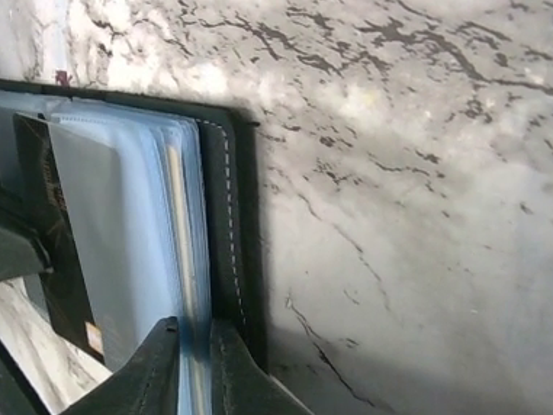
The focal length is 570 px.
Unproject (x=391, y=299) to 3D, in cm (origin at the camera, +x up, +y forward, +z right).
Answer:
(-1.8, 11.0, 2.2)

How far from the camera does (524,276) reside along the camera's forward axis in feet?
0.296

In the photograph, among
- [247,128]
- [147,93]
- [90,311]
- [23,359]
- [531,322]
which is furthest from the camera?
[23,359]

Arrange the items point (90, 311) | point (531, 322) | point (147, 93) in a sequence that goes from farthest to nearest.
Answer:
point (90, 311)
point (147, 93)
point (531, 322)

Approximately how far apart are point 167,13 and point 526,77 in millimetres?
84

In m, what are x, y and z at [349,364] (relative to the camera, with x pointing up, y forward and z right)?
(-0.034, 0.123, 0.016)

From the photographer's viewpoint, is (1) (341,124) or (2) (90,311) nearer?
(1) (341,124)

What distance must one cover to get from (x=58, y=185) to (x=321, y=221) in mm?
96

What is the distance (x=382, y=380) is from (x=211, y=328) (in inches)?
1.68

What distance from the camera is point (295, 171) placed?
4.70 inches

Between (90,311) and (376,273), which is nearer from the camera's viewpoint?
(376,273)

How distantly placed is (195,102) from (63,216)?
0.229 feet

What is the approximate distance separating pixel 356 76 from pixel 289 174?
0.086 ft

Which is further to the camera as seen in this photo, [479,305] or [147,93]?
[147,93]

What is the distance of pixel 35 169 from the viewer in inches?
7.26

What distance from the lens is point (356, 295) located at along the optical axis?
11.6 cm

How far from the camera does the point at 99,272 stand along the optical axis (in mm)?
171

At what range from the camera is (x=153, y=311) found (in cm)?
15.3

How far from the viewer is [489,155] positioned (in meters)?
0.090

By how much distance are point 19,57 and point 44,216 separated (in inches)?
2.36

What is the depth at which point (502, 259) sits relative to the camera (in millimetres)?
92

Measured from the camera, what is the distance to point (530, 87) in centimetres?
8.3

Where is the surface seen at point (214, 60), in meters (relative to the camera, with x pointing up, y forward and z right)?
(0.032, 0.128, -0.014)
